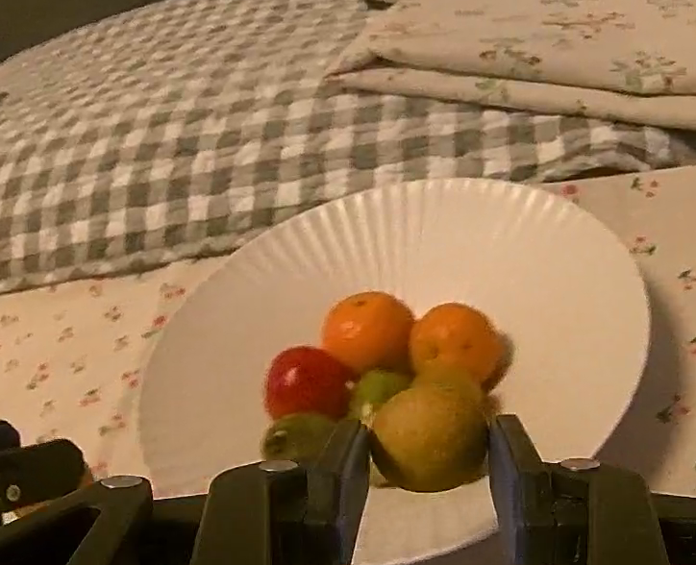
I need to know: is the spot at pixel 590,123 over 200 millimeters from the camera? Yes.
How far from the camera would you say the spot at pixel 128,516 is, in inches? 3.3 inches.
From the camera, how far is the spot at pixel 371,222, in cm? 36.6 centimeters.
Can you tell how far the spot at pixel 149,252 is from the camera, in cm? 45.0 centimeters.
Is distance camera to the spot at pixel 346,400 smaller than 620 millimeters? Yes.
